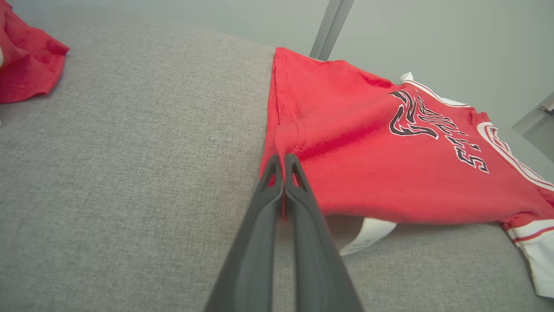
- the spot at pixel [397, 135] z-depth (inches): 9.6
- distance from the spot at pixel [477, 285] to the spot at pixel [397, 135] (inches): 6.0
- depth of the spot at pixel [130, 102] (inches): 7.2
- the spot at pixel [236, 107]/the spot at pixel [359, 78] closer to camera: spot at pixel [236, 107]
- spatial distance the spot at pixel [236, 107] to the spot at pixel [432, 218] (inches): 7.9
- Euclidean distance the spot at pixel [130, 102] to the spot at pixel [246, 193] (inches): 5.2
